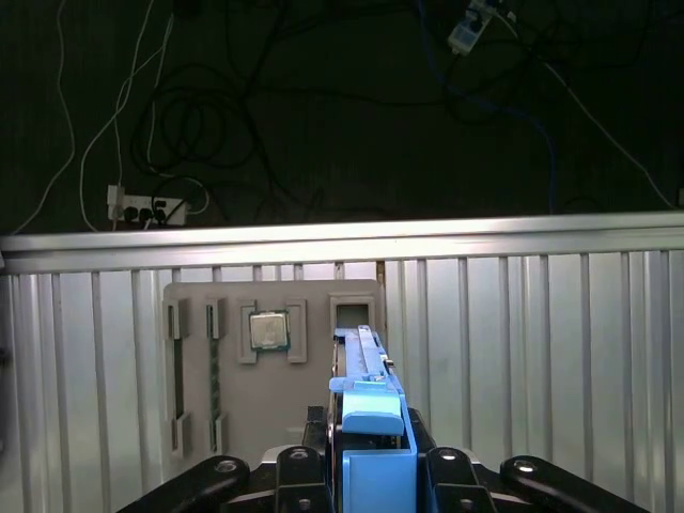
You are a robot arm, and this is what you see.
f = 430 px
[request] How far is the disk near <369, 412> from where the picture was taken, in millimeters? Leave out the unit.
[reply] 128
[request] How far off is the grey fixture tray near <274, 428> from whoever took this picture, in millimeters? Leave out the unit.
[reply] 400
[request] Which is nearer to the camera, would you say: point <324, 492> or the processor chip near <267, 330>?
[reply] point <324, 492>
